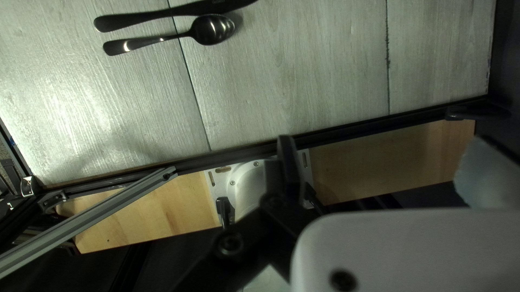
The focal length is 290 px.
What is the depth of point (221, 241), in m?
0.097
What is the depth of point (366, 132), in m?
0.479
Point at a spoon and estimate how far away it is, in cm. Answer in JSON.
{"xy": [212, 29], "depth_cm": 40.1}
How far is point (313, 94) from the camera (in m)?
0.463
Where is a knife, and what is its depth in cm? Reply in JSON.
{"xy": [107, 22], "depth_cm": 41.1}
